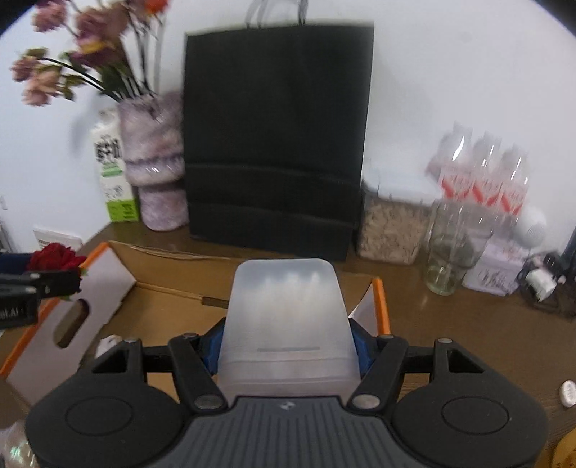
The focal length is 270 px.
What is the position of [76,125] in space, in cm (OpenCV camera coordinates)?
(-55.9, -35.5, 47.1)

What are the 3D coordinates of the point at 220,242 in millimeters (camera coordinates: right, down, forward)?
(-111, -29, 429)

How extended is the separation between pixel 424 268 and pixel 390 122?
9.35 inches

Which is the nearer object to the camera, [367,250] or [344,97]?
[344,97]

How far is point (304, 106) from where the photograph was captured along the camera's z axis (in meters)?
0.287

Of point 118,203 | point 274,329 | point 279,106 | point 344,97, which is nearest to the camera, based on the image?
point 274,329

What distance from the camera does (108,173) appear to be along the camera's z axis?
0.415m

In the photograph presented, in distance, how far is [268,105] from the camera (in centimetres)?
29.7

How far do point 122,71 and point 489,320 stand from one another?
64.6 centimetres

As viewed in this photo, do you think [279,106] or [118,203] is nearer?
[279,106]

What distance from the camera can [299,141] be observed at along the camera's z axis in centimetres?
31.5

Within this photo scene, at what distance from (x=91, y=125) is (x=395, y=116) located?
0.677 meters

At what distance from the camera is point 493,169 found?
332mm

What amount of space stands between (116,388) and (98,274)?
0.292 m

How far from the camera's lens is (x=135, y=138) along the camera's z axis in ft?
1.103

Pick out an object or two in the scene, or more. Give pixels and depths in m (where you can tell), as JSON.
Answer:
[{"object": "glass", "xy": [450, 252]}, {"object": "translucent white plastic container", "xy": [288, 324], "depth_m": 0.106}]

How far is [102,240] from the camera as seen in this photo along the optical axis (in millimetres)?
430

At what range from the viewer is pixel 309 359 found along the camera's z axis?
0.094 m
